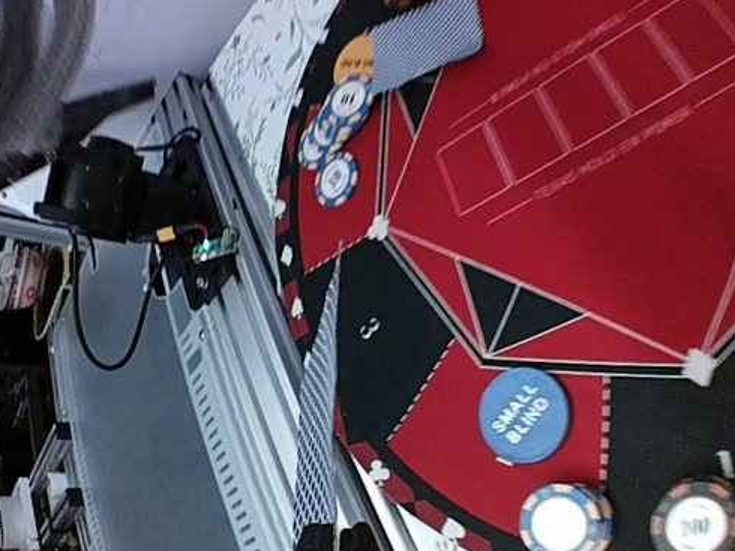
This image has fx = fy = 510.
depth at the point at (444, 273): 11.3 inches
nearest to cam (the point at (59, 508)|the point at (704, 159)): The point at (704, 159)
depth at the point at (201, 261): 17.4 inches
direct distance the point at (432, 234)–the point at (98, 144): 11.1 inches
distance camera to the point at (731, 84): 7.5 inches
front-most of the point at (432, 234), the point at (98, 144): The point at (432, 234)
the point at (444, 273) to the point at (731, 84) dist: 7.3 inches
